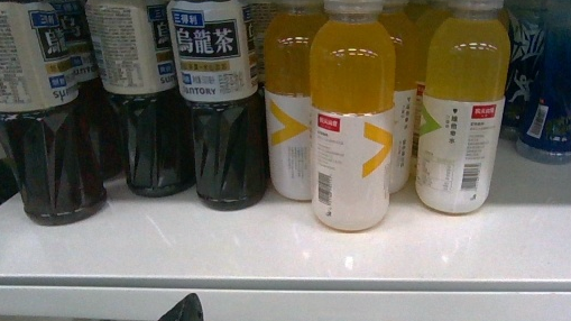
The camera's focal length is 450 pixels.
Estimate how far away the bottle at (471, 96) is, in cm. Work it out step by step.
Actual size ≈ 6.2 cm
Edges: (425, 91), (503, 100)
Apparent size = √((503 − 425)² + (100 − 91)²) = 79 px
Distance from the camera = focal length × actual size ÷ apparent size = 450 × 6.2 ÷ 79 = 35.3 cm
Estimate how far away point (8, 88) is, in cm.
32.1
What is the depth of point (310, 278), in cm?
32.7
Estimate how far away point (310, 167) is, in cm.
39.4
